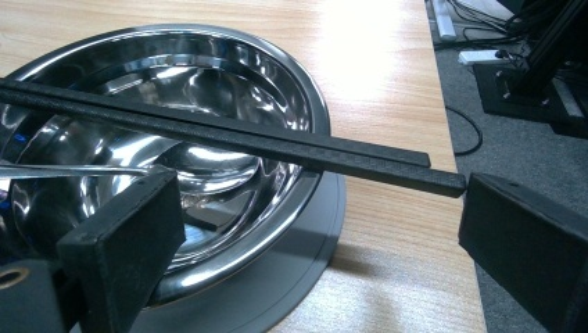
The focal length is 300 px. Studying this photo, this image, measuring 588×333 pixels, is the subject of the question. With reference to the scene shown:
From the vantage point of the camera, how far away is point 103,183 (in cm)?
12.9

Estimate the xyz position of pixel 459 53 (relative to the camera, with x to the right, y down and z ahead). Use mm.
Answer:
(771, -525, 1379)

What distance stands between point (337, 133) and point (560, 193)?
111.6 cm

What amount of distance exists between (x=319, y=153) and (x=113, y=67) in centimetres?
11.9

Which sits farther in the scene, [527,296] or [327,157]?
[327,157]

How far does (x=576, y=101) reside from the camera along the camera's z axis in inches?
46.69

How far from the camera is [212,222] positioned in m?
0.137

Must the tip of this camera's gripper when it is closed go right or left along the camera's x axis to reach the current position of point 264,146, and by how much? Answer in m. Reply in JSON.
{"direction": "left", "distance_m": 0.018}

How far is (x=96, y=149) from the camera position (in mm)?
136

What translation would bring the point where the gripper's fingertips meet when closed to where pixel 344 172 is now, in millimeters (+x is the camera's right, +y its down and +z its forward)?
(7, -7, -20)

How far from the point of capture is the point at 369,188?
0.158 meters

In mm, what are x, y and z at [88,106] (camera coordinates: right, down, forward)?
(-72, -22, 105)

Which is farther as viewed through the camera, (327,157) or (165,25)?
(165,25)

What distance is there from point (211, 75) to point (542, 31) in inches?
69.75

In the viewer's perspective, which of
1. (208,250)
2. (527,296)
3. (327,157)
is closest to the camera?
(527,296)

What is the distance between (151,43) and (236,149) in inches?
3.83

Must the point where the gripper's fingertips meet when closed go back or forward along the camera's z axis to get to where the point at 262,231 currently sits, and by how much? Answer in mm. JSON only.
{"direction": "back", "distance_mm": 24}

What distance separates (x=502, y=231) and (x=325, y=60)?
0.181m

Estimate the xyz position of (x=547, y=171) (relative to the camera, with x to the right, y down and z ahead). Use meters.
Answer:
(0.842, 0.014, 0.988)

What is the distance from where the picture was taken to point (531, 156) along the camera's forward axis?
3.357 ft

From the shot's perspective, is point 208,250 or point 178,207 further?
point 208,250

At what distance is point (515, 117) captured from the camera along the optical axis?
3.693 ft

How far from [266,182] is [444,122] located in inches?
4.96

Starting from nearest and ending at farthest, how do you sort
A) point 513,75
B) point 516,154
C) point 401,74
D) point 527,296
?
point 527,296, point 401,74, point 516,154, point 513,75

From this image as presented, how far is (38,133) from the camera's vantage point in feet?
0.416

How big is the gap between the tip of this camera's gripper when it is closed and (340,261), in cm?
4.2

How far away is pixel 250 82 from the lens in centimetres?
15.3
